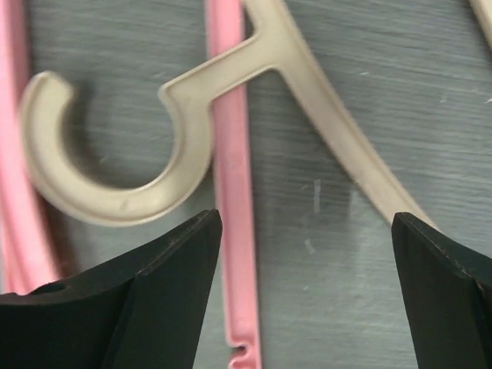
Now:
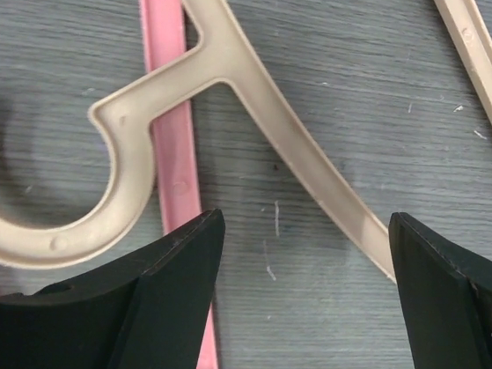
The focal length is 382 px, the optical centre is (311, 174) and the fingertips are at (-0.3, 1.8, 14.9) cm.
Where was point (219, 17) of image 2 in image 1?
[273, 11]
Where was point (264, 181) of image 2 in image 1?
[307, 161]
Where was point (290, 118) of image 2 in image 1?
[334, 104]
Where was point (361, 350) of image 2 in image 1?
[390, 326]
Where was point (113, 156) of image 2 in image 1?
[176, 132]
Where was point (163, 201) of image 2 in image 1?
[218, 173]
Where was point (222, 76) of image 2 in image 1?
[273, 63]
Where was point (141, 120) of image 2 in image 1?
[202, 100]
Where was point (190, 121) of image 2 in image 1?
[244, 102]
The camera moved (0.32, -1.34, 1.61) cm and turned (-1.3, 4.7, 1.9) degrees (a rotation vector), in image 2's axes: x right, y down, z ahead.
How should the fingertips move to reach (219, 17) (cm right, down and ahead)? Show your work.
In image 1: (273, 11)
Lens distortion: small, but the shift is too small to rely on once the turn is undone
Depth by eye: about 14.9 cm
Right of the camera = (x - centre x) * depth / focal length = (219 - 311) * 14.9 / 382 = -3.6 cm
Down from the camera = (y - centre y) * depth / focal length = (17 - 174) * 14.9 / 382 = -6.1 cm
Offset = (right, down, depth) - fingertips = (-3.6, -6.1, 14.9) - (-0.3, 1.8, 14.9) = (-3.3, -7.9, 0.0) cm
If I closed now, would that point be between the fingertips? no
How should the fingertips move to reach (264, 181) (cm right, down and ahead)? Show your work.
In image 1: (307, 161)
Lens distortion: small
Without the rotation = (307, 161) rotated by (1.3, -4.7, -1.9) degrees = (275, 153)
Parallax in y = 153 - 181 = -28 px
Pixels from centre = 153 - 174 = -21 px
Depth = (focal length * move down - pixels from centre * move ahead) / parallax = (382 * (-1.34) - (-21) * 1.61) / (-28) = (-511.88 - (-33.81)) / (-28) = -478.07 / (-28) = 17.1 cm
Right of the camera = (x - centre x) * depth / focal length = (264 - 311) * 17.1 / 382 = -2.1 cm
Down from the camera = (y - centre y) * depth / focal length = (181 - 174) * 17.1 / 382 = 0.3 cm
Offset = (right, down, depth) - fingertips = (-2.1, 0.3, 17.1) - (-0.3, 1.8, 14.9) = (-1.8, -1.5, 2.2) cm
If I closed now, would that point be between the fingertips? no
